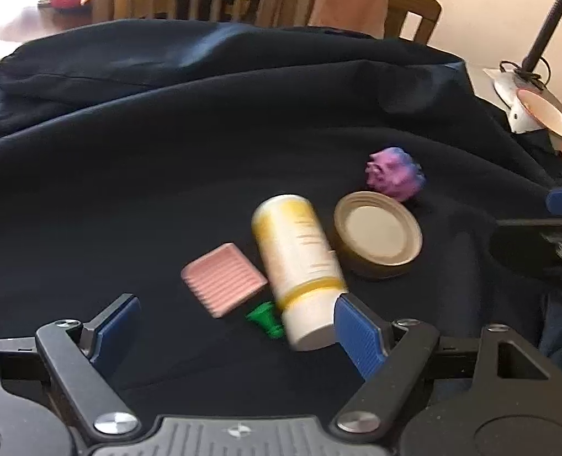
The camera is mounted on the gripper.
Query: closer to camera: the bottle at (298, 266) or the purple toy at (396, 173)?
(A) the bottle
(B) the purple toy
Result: A
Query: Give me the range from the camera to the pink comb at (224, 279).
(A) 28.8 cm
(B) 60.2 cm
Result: A
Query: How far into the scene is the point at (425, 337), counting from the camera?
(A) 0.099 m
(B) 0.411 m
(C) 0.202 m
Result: A
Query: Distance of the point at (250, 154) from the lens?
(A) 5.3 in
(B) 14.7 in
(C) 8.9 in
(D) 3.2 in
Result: B
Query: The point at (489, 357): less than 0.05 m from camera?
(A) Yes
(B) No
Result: B
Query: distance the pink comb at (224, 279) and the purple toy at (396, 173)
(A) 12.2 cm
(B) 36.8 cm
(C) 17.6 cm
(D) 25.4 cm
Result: C
